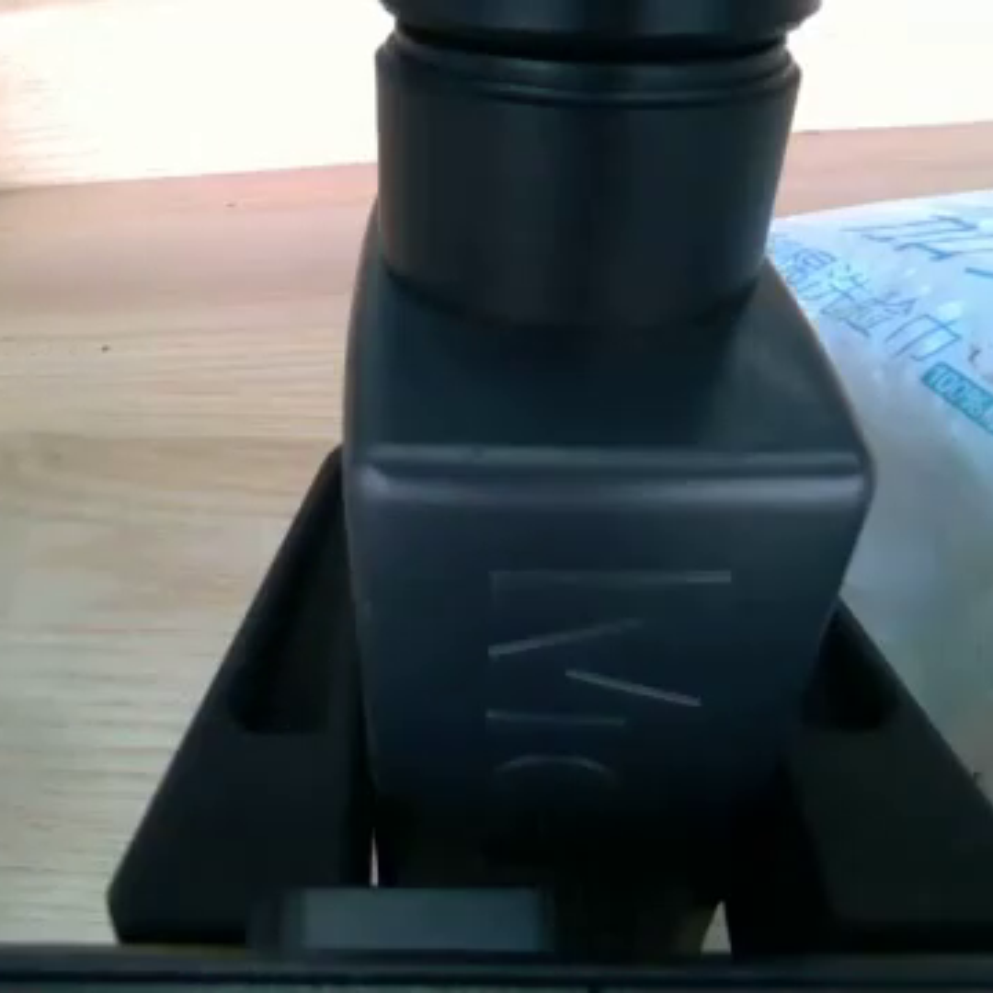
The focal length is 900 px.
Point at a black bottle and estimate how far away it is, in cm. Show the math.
Position in the image: (610, 464)
Opposite edges: (346, 420), (853, 420)
Size in the image = 853 - 346 = 507 px
Actual size: about 3.5 cm
Distance from the camera = focal length * actual size / size in the image = 900 * 3.5 / 507 = 6.2 cm
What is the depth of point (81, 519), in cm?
22.3
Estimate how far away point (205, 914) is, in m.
0.062
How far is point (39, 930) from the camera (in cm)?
13.9
